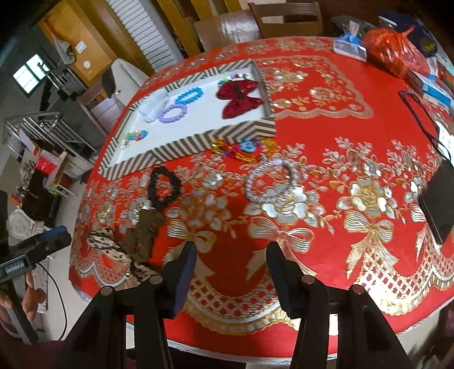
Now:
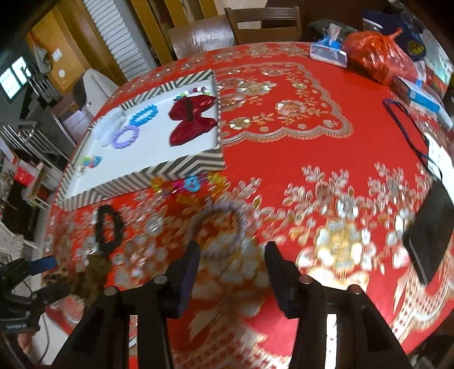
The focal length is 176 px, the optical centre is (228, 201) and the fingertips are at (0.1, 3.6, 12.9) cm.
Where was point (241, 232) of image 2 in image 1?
[293, 181]
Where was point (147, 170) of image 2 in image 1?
[210, 132]
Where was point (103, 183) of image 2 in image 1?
[162, 145]
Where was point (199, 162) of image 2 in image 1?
[256, 127]
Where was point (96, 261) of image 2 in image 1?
[150, 215]
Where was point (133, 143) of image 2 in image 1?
[182, 118]
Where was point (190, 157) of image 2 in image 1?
[250, 122]
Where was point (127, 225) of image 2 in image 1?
[184, 182]
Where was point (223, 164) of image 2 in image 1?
[274, 131]
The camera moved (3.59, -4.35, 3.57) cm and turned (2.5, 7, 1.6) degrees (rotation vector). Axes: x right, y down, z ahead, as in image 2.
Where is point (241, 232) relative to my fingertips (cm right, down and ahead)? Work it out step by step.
In image 1: (293, 181)
Lens distortion: small
Without the rotation = (293, 181) rotated by (-2.5, -7, -1.6) degrees = (269, 188)
Disparity in y = 188 - 232 = -44 px
Pixels from centre = 188 - 201 = -13 px
Depth = (focal length · move down - pixels from centre · move ahead) / disparity = (176 · (-4.35) - (-13) · 3.57) / (-44) = (-765.6 - (-46.41)) / (-44) = -719.19 / (-44) = 16.3 cm
Right of the camera = (x - centre x) · depth / focal length = (241 - 228) · 16.3 / 176 = 1.2 cm
Down from the camera = (y - centre y) · depth / focal length = (232 - 201) · 16.3 / 176 = 2.9 cm
Offset = (right, down, depth) - fingertips = (1.2, 2.9, 16.3) - (0.1, 3.6, 12.9) = (1.1, -0.7, 3.4) cm
If I closed now, would that point be between the fingertips? no
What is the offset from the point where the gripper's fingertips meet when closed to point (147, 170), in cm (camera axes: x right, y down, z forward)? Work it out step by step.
In image 1: (210, 132)
Lens distortion: too large to triangulate
Depth ≈ 17.1 cm
Right of the camera ≈ -8.6 cm
Down from the camera ≈ -3.3 cm
Offset = (right, down, depth) - fingertips = (-8.6, -3.3, 17.1) - (0.1, 3.6, 12.9) = (-8.7, -6.9, 4.2) cm
If I closed now, would that point be between the fingertips? no
